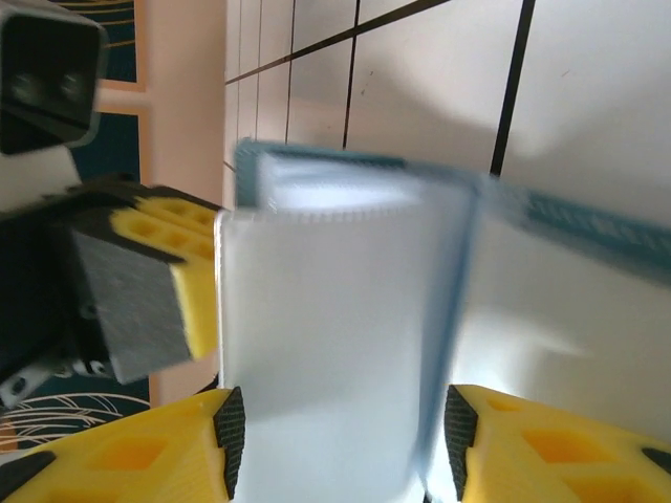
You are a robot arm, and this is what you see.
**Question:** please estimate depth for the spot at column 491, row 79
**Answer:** The distance between the lens and the spot at column 491, row 79 is 0.107 meters.

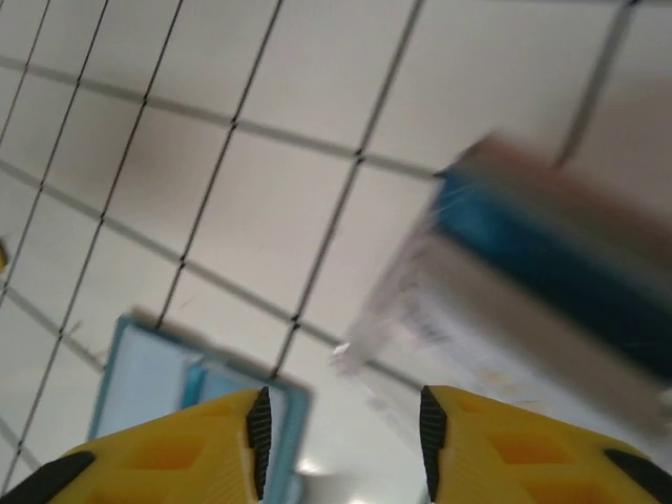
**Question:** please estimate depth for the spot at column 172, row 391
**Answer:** The distance between the lens and the spot at column 172, row 391 is 0.254 meters.

